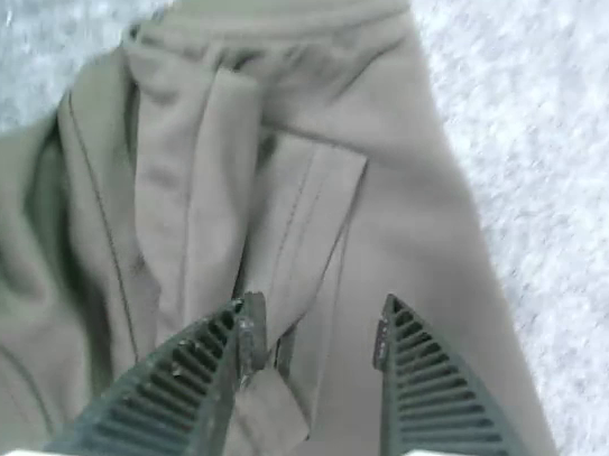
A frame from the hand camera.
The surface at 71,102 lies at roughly 14.5 centimeters from the camera.
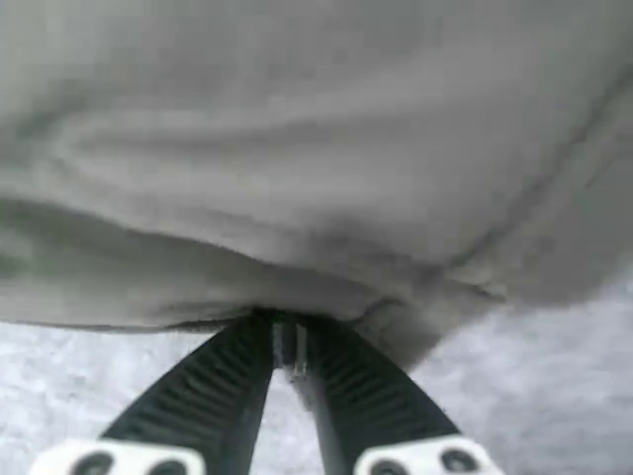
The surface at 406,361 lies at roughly 13.0 centimeters from the camera.
